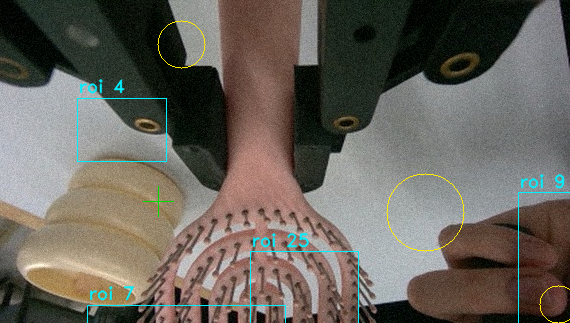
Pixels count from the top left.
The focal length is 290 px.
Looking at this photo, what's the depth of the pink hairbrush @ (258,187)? ~9.3 centimeters.
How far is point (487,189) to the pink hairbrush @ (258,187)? ~24.7 centimeters.
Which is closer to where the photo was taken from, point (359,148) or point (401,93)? Point (401,93).
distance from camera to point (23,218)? ~40.1 centimeters.
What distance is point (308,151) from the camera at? ~8.0 centimeters.
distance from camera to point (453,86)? ~18.5 centimeters.
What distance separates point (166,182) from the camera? ~26.4 centimeters.
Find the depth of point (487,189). ~25.5 centimeters.
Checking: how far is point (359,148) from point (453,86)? ~7.7 centimeters.
